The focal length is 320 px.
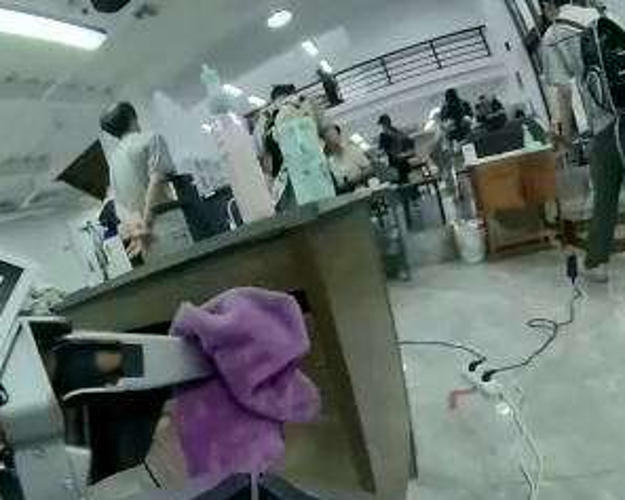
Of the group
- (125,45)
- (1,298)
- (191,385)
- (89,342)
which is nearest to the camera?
(1,298)

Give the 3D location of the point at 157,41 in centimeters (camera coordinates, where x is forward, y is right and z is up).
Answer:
(278.9, -142.1, 215.4)

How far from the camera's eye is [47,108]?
2757 millimetres

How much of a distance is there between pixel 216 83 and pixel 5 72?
3264 millimetres

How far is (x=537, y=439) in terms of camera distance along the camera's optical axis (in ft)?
2.406

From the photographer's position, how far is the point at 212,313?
0.186m

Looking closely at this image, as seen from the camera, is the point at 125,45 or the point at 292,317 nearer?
the point at 292,317

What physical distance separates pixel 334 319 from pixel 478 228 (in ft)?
8.503

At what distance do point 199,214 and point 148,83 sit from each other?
11.802ft

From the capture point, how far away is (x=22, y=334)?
4.13 inches

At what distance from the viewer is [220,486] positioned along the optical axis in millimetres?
79

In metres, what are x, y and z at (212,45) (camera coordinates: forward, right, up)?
(3.220, -0.990, 2.276)

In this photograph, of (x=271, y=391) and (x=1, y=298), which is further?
(x=271, y=391)

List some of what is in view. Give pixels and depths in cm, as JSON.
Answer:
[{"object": "cloth", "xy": [243, 370], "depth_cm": 17.7}]

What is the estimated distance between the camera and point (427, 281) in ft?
7.968

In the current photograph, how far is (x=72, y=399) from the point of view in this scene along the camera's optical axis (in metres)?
0.120

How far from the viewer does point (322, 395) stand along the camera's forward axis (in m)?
0.283

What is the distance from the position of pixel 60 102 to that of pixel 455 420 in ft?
12.996
